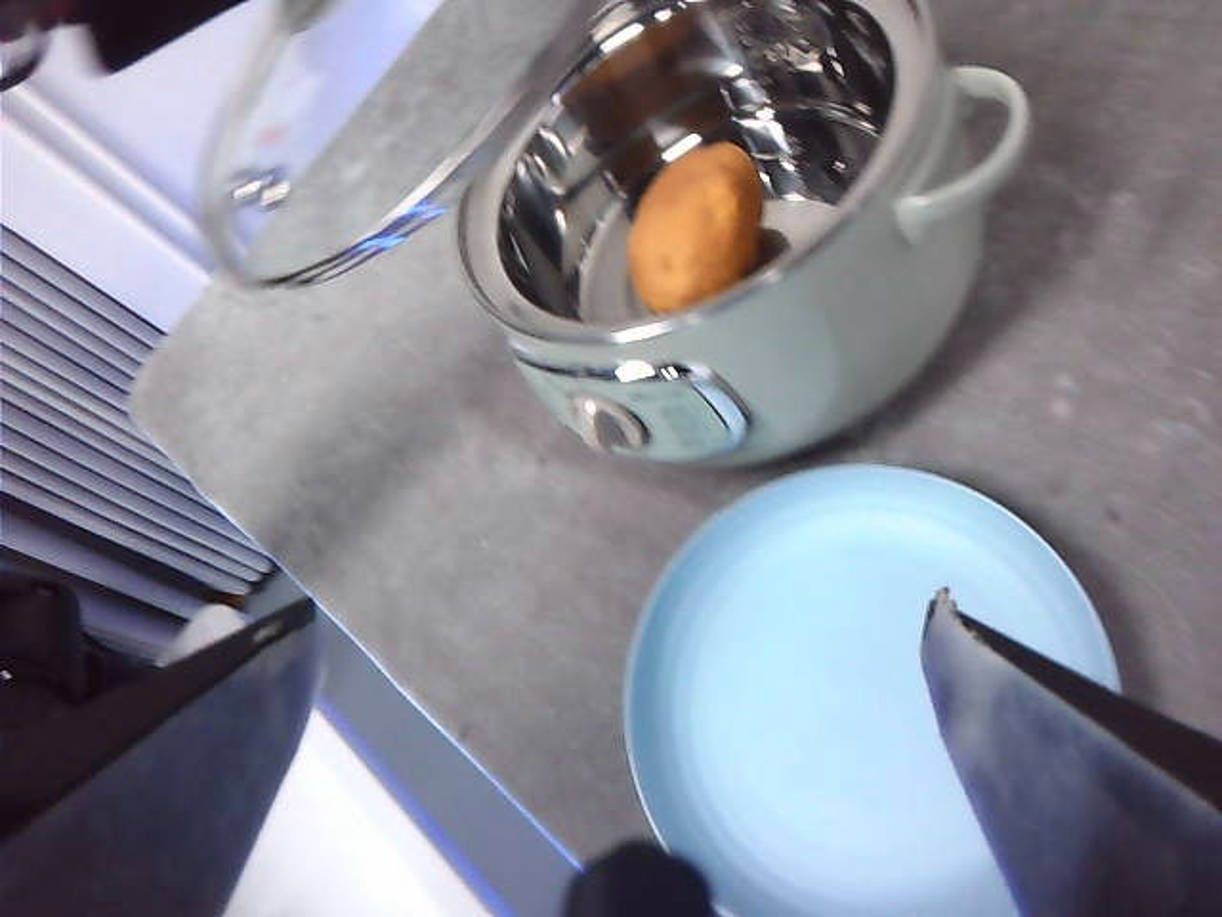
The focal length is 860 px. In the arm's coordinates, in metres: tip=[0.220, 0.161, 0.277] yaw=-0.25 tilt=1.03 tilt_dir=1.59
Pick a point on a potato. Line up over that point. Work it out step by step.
Potato: pixel (697, 228)
Spot straight below the gripper: (892, 881)
Offset right in the image ~ -0.028 m
Offset up in the image ~ 0.265 m
Image right, in the arm's axes = (cos(yaw), sin(yaw)) = (cos(-0.25), sin(-0.25)) = (0.969, -0.247)
Image up, in the arm's axes = (-sin(yaw), cos(yaw)) = (0.247, 0.969)
Move = offset right * image right + offset up * image up = -0.028 * (0.969, -0.247) + 0.265 * (0.247, 0.969) = (0.038, 0.264) m
Goal = tip + move = (0.220, 0.161) + (0.038, 0.264) = (0.258, 0.425) m
Distance to move = sqrt(0.038**2 + 0.264**2) = 0.267 m
Lined up before the move (within 0.02 m)? 0.267 >= 0.02, so no
